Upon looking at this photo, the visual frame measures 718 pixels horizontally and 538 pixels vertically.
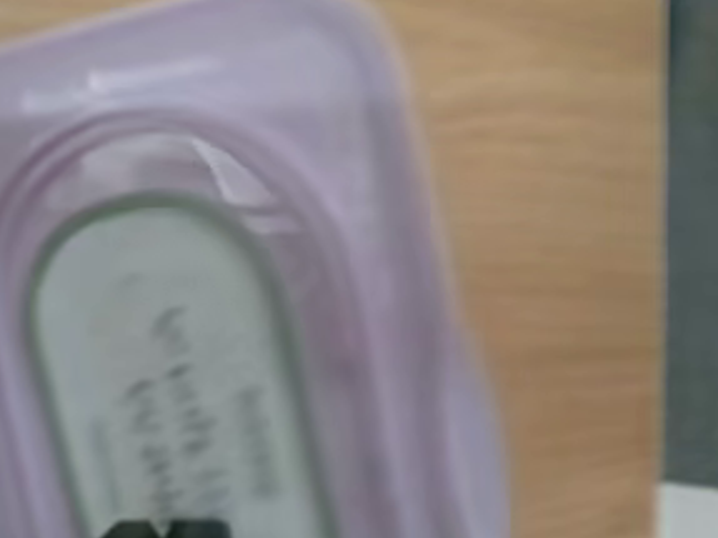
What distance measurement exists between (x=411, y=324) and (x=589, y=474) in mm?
77

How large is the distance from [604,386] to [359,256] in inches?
3.71

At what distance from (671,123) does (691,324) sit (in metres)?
0.061

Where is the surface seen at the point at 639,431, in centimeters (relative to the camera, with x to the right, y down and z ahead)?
(8.2, 4.8, 29.3)

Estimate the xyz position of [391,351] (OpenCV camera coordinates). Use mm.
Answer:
(8, 20, 239)

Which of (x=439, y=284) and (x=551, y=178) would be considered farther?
(x=551, y=178)

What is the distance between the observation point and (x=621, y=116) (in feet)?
0.964

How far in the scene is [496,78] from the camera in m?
0.265

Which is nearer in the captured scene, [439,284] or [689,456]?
[439,284]

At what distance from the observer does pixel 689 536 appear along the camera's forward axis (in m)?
0.291

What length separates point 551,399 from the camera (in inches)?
10.74

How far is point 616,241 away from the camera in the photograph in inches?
11.44

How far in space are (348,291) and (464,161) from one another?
0.171 feet

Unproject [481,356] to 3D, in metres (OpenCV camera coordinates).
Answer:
(0.032, 0.023, 0.259)

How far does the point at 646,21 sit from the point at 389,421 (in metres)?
0.153

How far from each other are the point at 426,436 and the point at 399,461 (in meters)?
0.013

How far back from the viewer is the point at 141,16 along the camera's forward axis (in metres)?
0.206

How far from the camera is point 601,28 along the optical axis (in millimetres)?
290

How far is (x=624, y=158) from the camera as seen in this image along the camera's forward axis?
294mm

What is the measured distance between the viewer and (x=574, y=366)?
0.278 meters
